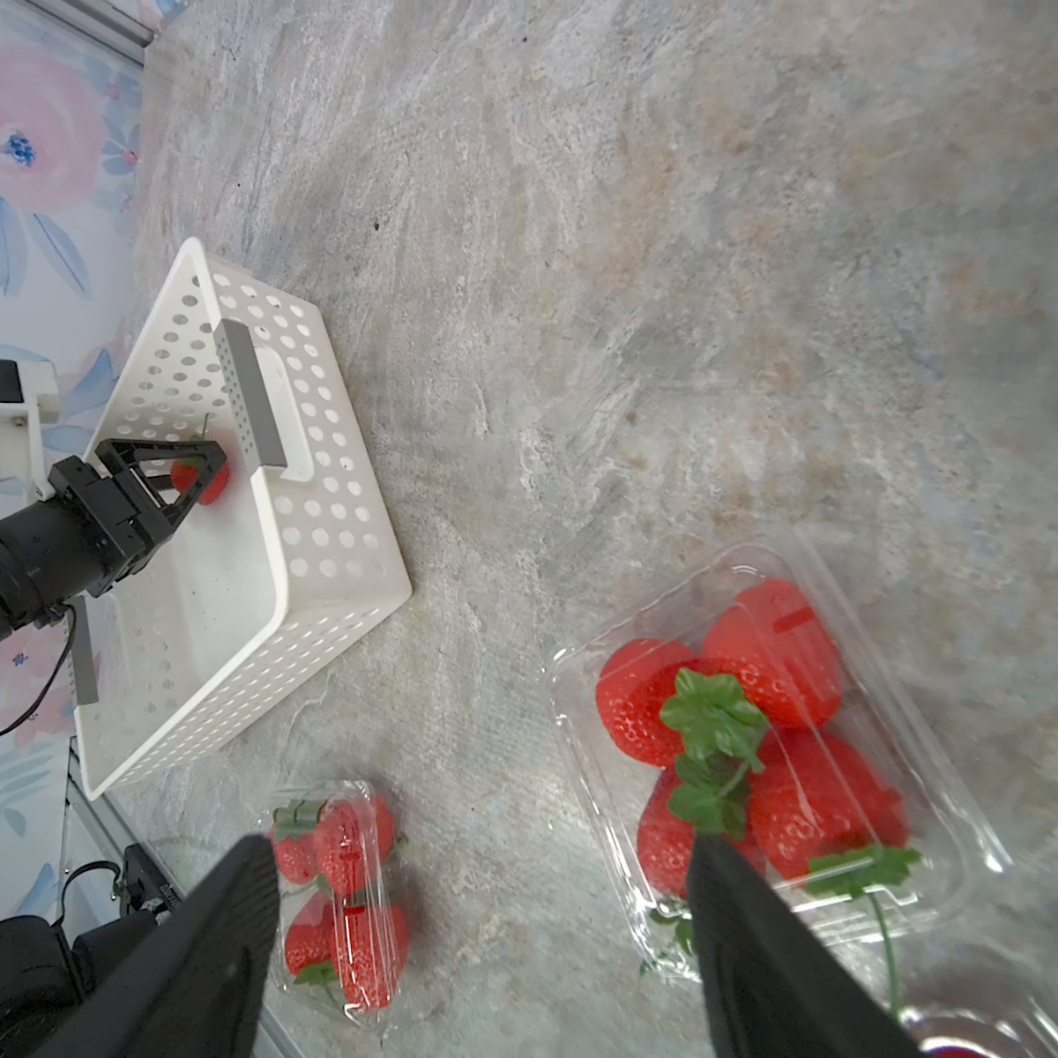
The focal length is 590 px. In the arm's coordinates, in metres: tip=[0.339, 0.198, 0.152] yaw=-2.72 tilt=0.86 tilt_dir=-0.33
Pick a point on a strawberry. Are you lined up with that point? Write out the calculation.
Strawberry: at (183, 473)
Going straight down, the gripper lands at: (722, 739)
Error right in the picture ~ -0.385 m
Error up in the picture ~ 0.112 m
Picture right, in the arm's axes = (cos(yaw), sin(yaw)) = (cos(-2.72), sin(-2.72)) = (-0.912, -0.409)
Picture up, in the arm's axes = (-sin(yaw), cos(yaw)) = (0.409, -0.912)
Move = error right * picture right + error up * picture up = -0.385 * (-0.912, -0.409) + 0.112 * (0.409, -0.912) = (0.397, 0.055) m
Target = tip + move = (0.339, 0.198) + (0.397, 0.055) = (0.736, 0.253) m
Distance to move = sqrt(0.397**2 + 0.055**2) = 0.401 m
Lined up (within 0.02 m)? 0.401 >= 0.02, so no
